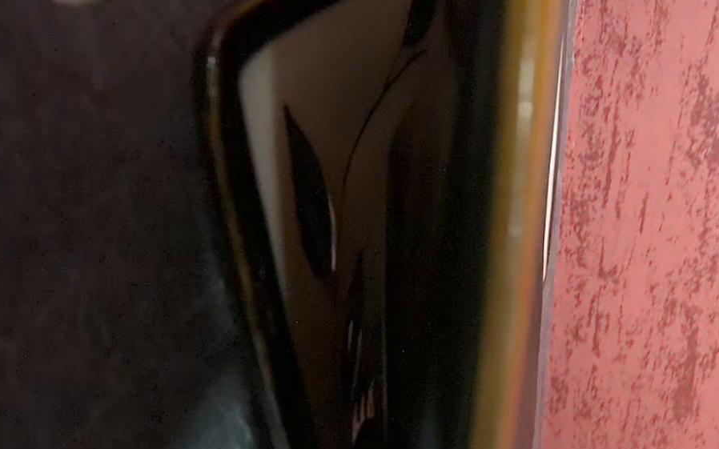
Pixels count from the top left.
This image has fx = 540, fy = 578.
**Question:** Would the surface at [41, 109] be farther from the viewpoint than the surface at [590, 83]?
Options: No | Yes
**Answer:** No

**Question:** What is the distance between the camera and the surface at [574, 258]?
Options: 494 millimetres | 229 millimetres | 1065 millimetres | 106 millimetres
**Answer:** 494 millimetres

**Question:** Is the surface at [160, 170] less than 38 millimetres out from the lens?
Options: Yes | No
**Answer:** No

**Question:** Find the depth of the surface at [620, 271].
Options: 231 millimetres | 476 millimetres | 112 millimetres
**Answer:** 476 millimetres

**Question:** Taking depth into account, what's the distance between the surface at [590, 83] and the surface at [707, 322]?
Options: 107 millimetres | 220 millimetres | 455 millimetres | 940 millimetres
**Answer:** 220 millimetres

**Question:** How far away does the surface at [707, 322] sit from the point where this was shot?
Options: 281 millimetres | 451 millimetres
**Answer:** 451 millimetres

